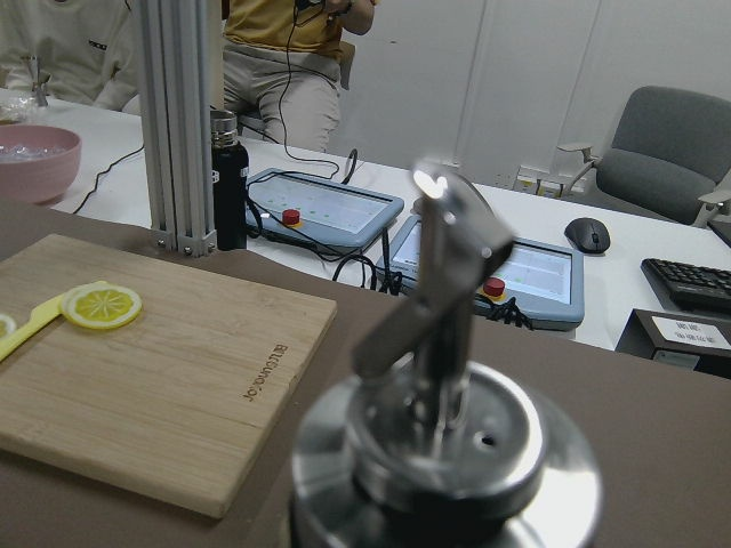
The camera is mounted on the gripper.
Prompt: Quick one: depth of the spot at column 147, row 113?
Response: 51.9 cm.

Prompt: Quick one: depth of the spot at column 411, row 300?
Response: 19.0 cm.

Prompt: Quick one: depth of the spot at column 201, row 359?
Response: 42.8 cm.

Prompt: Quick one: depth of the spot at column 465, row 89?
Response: 222.7 cm.

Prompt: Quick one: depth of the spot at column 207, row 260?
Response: 57.7 cm.

